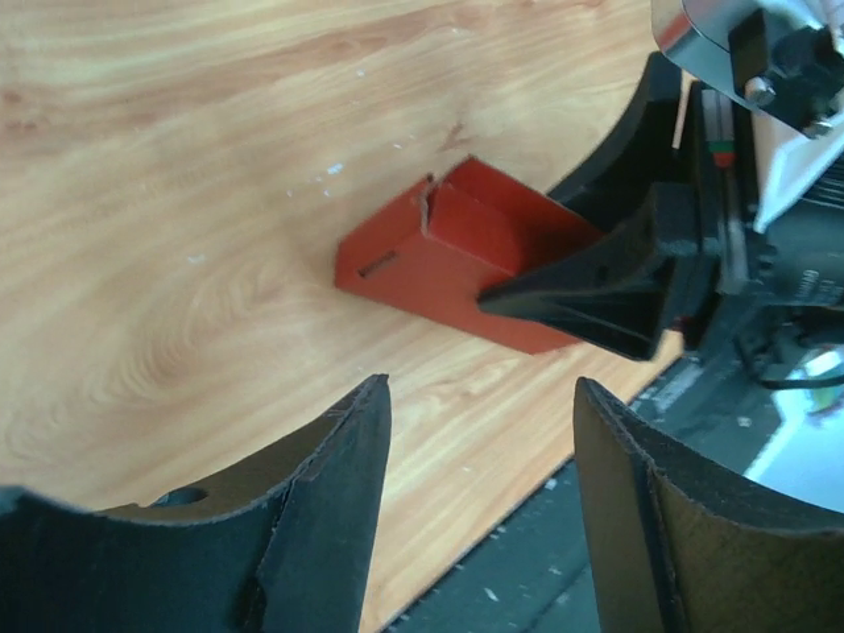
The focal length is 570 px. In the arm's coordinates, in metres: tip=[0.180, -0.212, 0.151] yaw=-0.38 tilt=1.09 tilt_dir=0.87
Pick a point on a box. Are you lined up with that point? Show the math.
Box: pixel (445, 257)
Going straight down, the gripper lands at: (321, 385)
Gap right in the image ≈ 0.025 m
Gap up in the image ≈ 0.051 m
Image right, in the arm's axes = (cos(yaw), sin(yaw)) = (cos(-0.38), sin(-0.38)) = (0.929, -0.371)
Image up, in the arm's axes = (-sin(yaw), cos(yaw)) = (0.371, 0.929)
Move = gap right × image right + gap up × image up = 0.025 × (0.929, -0.371) + 0.051 × (0.371, 0.929) = (0.042, 0.038) m
New position = tip + move = (0.180, -0.212) + (0.042, 0.038) = (0.222, -0.174) m
Distance to move = √(0.042² + 0.038²) = 0.057 m
Lined up (within 0.02 m)? 0.057 ≥ 0.02, so no
